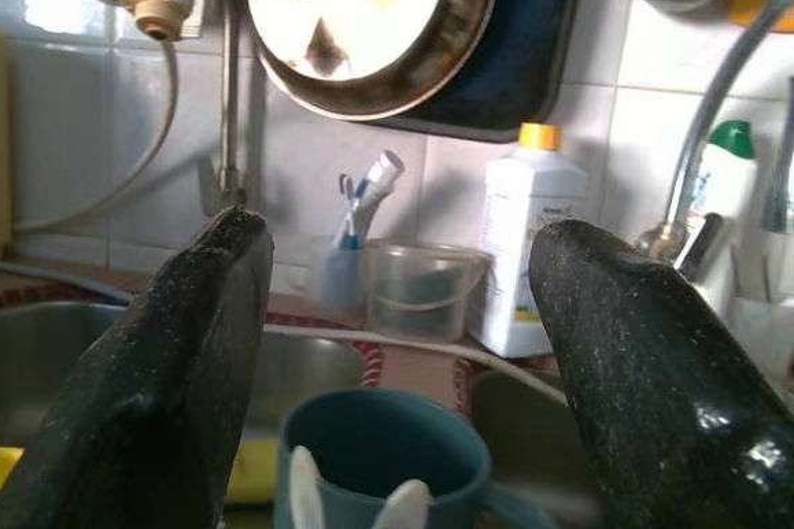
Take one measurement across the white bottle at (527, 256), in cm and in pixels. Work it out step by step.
Real span: about 22.8 cm
Endpoints: (516, 356), (542, 125)
Span in pixels = sqrt((542 - 516)^2 + (356 - 125)^2) = 232 px
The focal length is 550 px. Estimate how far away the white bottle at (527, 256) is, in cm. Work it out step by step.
Depth = focal length * real span / span in pixels = 550 * 22.8 / 232 = 54.1 cm
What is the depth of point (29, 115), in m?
0.682
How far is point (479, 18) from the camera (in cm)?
52.3
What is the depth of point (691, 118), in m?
0.573
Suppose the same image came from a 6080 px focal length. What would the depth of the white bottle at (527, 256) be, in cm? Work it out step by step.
Depth = focal length * real span / span in pixels = 6080 * 22.8 / 232 = 597.5 cm
